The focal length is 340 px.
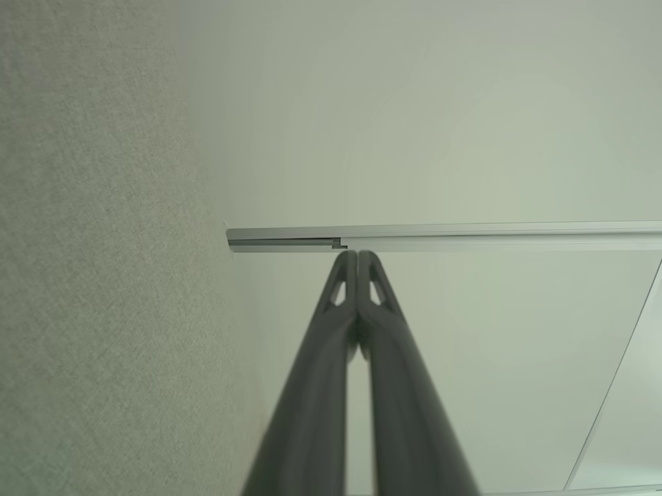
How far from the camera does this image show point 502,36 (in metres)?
0.535

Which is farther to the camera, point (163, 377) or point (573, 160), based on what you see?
point (573, 160)

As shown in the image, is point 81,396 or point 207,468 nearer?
point 81,396

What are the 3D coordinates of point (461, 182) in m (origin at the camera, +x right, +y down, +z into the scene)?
(0.262, -0.133, 0.652)

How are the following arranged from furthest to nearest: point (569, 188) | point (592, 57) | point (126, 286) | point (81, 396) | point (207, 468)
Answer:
point (569, 188) → point (592, 57) → point (207, 468) → point (126, 286) → point (81, 396)

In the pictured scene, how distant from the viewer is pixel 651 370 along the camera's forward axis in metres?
0.746

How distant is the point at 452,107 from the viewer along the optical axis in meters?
0.596

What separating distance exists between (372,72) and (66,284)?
0.562 metres

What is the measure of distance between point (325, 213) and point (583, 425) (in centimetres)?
90.5

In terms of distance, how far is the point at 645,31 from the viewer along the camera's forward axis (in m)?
0.486

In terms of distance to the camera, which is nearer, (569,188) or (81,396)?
(81,396)

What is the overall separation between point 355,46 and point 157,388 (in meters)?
0.576

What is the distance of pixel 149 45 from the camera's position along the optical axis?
25.9cm

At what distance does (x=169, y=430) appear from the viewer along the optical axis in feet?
0.892

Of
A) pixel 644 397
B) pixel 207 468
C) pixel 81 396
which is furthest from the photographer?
pixel 644 397

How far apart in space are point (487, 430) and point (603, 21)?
96.6 cm

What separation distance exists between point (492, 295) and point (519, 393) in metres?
0.318

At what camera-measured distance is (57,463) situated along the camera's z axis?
179 millimetres

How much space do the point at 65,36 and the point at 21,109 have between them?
0.054 metres

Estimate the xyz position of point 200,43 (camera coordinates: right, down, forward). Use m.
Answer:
(-0.226, -0.356, 0.590)

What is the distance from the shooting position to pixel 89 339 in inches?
7.90

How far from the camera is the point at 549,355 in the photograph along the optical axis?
0.764 metres

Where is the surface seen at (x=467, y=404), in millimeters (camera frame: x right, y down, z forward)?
(351, 404, 848)
